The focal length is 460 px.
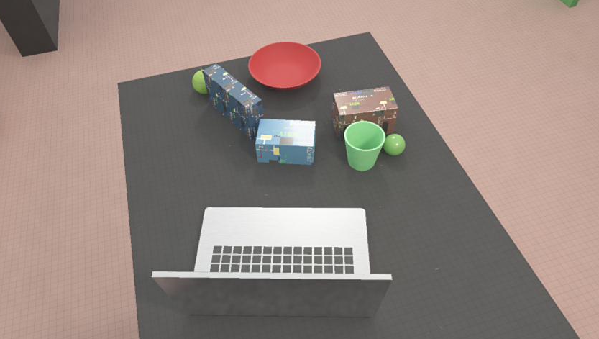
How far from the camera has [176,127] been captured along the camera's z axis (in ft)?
3.56

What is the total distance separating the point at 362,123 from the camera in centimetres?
97.2

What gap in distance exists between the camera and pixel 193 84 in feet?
3.69

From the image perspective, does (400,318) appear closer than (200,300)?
No

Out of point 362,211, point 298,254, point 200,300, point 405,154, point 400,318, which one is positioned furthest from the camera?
point 405,154

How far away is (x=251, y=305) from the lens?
732mm

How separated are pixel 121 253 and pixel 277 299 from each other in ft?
3.75

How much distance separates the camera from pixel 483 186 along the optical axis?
1.81 meters

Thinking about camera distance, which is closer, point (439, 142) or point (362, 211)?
point (362, 211)

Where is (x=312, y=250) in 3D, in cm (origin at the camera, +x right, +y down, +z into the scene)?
(2.4, 15.3, 85.8)

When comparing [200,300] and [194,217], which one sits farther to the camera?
[194,217]

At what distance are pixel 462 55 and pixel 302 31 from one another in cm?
85.0

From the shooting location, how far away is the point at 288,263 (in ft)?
2.76

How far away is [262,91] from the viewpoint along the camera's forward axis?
3.791 feet

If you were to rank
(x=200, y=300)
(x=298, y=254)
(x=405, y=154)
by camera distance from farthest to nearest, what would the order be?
(x=405, y=154), (x=298, y=254), (x=200, y=300)

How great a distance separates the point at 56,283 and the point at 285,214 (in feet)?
3.63

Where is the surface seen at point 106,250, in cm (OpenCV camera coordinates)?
(-70.8, 29.5, 166.7)

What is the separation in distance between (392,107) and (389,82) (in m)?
0.20

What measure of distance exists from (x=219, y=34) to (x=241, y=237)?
1.85 m

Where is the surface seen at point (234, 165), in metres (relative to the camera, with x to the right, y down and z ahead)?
(-0.143, -0.009, 1.007)

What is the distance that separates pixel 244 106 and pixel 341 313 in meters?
0.47

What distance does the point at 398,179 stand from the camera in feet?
3.19

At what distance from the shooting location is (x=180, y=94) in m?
1.16
